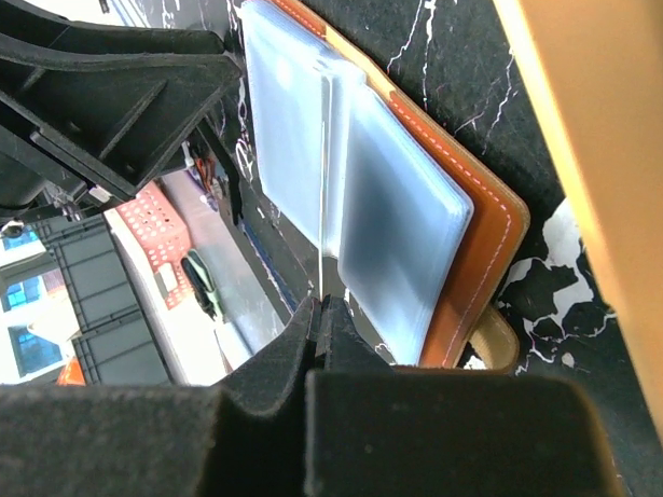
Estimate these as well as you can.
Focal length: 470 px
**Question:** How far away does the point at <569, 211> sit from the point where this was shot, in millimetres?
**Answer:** 105 millimetres or so.

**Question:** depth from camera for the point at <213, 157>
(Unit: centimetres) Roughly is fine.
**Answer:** Somewhere near 40 centimetres.

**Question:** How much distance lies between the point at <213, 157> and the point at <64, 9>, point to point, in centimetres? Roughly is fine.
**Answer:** Roughly 37 centimetres in a straight line.

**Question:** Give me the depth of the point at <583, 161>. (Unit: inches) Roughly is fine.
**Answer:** Close to 2 inches.

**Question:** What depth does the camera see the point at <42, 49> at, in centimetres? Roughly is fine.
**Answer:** I'd estimate 20 centimetres.

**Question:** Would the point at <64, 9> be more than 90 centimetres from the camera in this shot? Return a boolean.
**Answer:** false

